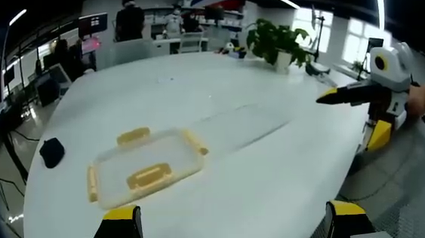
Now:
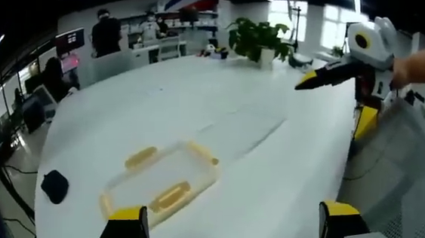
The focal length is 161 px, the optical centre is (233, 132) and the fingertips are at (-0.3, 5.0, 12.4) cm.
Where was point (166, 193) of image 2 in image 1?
[144, 171]
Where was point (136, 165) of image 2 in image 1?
[127, 142]
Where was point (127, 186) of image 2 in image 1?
[116, 162]
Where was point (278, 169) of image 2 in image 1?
[271, 169]
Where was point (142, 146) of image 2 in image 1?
[138, 126]
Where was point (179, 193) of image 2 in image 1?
[158, 173]
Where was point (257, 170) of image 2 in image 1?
[248, 166]
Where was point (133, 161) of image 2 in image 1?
[124, 138]
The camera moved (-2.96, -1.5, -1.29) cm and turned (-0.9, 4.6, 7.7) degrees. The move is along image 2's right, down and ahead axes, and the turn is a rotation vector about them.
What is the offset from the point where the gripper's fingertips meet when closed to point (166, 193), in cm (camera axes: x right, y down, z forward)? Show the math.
Match in image 1: (144, 171)
Lens distortion: too large to triangulate
Depth ≈ 16.9 cm
Right of the camera ≈ -8.0 cm
Down from the camera ≈ 7.2 cm
From the fingertips = (right, down, depth) − fingertips = (-8.0, 7.2, 16.9) − (-0.3, 5.0, 12.4) = (-7.7, 2.2, 4.5) cm
Is that point where the fingertips would close? no
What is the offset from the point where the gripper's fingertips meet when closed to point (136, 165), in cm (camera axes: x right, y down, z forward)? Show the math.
Match in image 1: (127, 142)
Lens distortion: too large to triangulate
Depth ≈ 22.3 cm
Right of the camera ≈ -15.8 cm
Down from the camera ≈ 5.4 cm
From the fingertips = (right, down, depth) − fingertips = (-15.8, 5.4, 22.3) − (-0.3, 5.0, 12.4) = (-15.5, 0.4, 9.9) cm
Is that point where the fingertips would close? no
